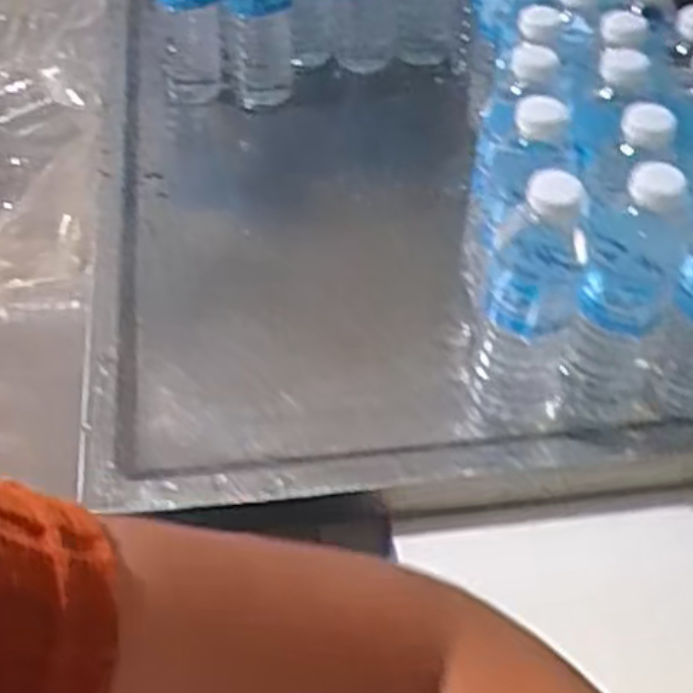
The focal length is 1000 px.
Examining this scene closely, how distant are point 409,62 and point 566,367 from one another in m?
0.53

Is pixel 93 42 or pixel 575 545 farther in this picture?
pixel 93 42

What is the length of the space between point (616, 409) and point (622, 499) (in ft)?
0.22

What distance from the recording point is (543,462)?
0.71m

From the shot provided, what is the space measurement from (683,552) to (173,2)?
713 millimetres

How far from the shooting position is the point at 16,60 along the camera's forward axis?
139.0 cm

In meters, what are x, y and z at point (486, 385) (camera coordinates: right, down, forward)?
(0.102, 0.028, 0.727)

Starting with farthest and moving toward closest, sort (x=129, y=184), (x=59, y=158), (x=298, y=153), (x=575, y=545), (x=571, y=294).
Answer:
(x=59, y=158) > (x=298, y=153) > (x=129, y=184) > (x=575, y=545) > (x=571, y=294)

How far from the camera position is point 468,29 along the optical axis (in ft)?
3.47

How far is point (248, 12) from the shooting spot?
39.14 inches

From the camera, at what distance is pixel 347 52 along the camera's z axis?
3.610ft

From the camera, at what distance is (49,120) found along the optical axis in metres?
1.38

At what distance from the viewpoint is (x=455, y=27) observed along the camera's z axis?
1055mm

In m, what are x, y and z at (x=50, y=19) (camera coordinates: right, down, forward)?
(-0.407, -0.450, 1.376)

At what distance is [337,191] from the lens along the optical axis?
40.92 inches

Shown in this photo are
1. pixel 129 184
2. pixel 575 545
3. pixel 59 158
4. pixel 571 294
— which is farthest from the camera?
pixel 59 158

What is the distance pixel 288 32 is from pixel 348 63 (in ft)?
0.26

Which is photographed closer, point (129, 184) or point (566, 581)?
point (566, 581)

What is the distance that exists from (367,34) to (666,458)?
59.0cm

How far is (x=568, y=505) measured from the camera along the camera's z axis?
725 millimetres

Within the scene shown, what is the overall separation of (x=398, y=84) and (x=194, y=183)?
25.7cm

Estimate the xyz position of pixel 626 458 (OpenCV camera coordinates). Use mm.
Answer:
(199, 80, 711)

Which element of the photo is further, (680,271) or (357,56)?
(357,56)
